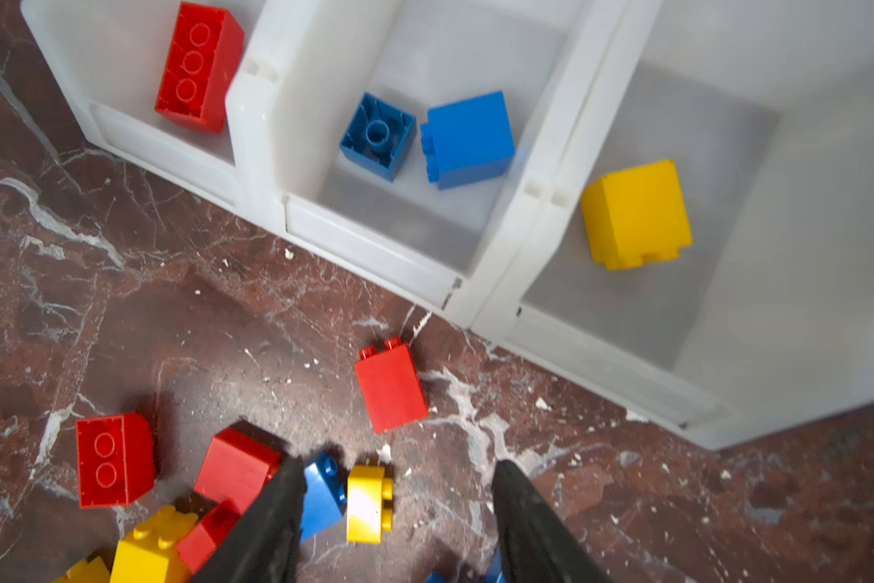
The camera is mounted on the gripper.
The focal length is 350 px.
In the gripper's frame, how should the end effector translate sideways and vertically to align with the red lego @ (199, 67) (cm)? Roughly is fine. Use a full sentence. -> The sideways and vertical offset from the gripper's axis to the red lego @ (199, 67) is 12 cm to the left and 10 cm up.
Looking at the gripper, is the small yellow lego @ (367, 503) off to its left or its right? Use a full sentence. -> From the hand's current position, the small yellow lego @ (367, 503) is to the left.
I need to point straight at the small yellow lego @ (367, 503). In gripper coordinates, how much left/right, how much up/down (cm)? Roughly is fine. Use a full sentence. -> The sideways and vertical offset from the gripper's axis to the small yellow lego @ (367, 503) is 1 cm to the left and 10 cm down.
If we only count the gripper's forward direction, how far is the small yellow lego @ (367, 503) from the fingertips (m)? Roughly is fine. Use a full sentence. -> The gripper's remaining advance to be level with the small yellow lego @ (367, 503) is 0.06 m.
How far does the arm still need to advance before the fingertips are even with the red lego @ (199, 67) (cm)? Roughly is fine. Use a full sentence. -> Counting only the direction the gripper points, the red lego @ (199, 67) is ahead of the jaw tips by 19 cm.
